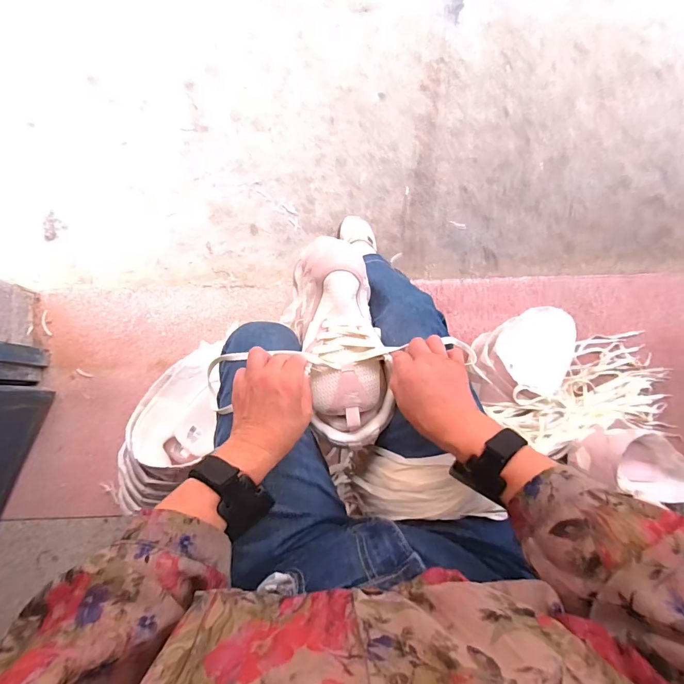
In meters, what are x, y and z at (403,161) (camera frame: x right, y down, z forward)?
(0.158, -0.466, 1.012)

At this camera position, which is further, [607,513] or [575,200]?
[575,200]

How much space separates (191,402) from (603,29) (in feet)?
4.943

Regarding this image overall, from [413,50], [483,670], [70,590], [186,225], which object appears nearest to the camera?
[483,670]

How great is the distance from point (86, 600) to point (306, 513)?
22.3cm

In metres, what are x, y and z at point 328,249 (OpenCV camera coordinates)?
(-0.018, -0.120, 0.509)

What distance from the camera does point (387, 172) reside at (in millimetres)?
1004

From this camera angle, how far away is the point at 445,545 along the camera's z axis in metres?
0.380

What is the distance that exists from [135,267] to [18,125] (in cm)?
55.0

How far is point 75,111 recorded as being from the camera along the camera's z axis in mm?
1053

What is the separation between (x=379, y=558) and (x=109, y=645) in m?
0.195

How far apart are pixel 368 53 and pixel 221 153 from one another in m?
0.496

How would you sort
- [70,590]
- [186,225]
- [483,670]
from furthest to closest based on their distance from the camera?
[186,225]
[70,590]
[483,670]

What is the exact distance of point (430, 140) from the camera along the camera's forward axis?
104.3 centimetres

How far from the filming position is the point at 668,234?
1016 millimetres

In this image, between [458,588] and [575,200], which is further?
[575,200]

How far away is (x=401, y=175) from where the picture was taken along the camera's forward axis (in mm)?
1003

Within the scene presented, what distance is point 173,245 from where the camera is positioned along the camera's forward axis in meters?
0.966

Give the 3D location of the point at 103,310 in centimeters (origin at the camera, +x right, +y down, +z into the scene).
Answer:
(-55.1, -7.2, 90.4)

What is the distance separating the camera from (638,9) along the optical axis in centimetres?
116.0

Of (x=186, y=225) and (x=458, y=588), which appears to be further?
(x=186, y=225)

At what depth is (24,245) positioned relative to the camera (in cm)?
94.6

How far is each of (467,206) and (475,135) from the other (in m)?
0.237
